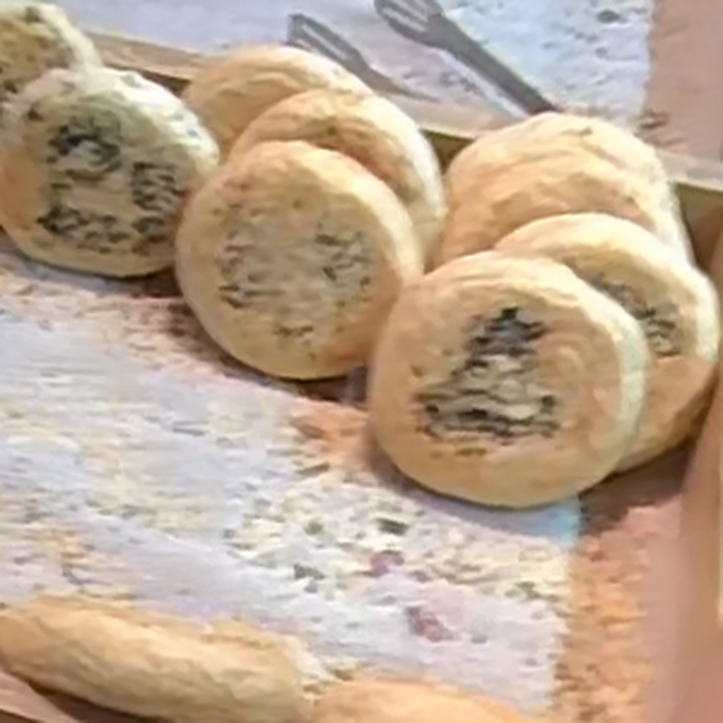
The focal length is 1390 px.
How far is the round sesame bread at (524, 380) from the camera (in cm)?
62.8
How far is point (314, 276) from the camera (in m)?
0.671
